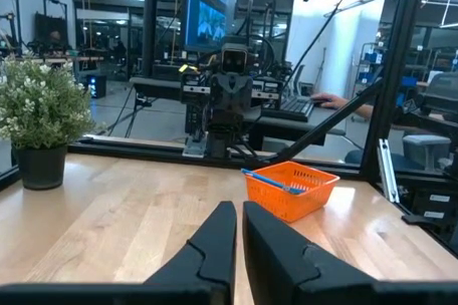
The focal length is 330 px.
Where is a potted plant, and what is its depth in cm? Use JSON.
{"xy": [31, 109], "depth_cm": 47.1}
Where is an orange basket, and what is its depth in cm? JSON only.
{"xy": [290, 205], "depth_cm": 52.0}
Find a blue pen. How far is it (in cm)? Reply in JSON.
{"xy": [256, 177], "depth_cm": 56.5}
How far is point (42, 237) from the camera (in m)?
0.427
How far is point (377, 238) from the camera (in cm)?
50.8
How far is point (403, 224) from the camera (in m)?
0.565
